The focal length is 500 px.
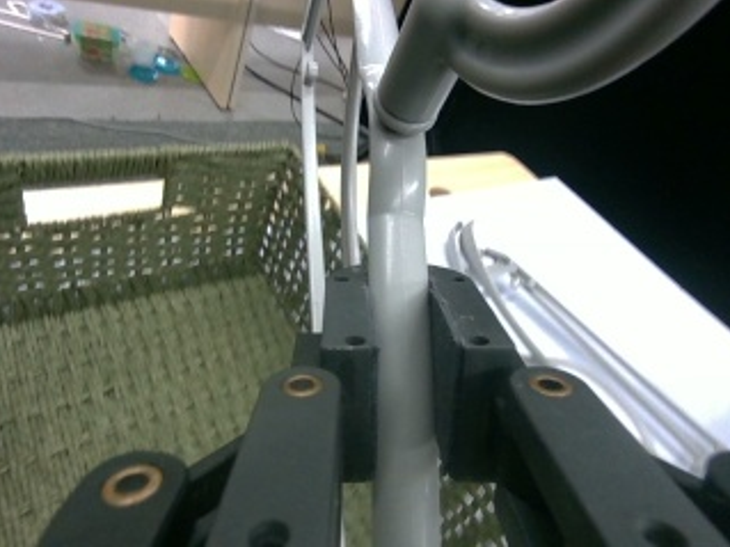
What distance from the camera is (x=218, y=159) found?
0.33 m

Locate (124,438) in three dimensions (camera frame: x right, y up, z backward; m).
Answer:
(-0.141, -0.097, -0.287)

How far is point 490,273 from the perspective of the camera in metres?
0.55

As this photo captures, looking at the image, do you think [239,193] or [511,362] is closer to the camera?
[511,362]

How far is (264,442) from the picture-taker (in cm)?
6.0

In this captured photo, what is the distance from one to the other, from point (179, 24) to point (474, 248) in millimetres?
1796

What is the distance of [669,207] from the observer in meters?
1.09

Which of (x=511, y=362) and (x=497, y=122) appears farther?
(x=497, y=122)

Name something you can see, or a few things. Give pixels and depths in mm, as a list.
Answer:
- basket (42, 376): 293 mm
- table (612, 278): 647 mm

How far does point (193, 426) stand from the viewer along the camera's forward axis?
0.31 m

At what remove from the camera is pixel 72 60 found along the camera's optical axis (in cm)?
160.2

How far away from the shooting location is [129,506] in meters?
0.05

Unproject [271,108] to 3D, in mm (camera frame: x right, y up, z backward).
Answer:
(-352, 617, -1846)

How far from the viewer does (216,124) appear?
165.5 cm

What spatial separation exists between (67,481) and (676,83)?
122.5cm

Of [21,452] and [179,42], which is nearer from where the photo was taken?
[21,452]

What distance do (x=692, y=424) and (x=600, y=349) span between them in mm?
112
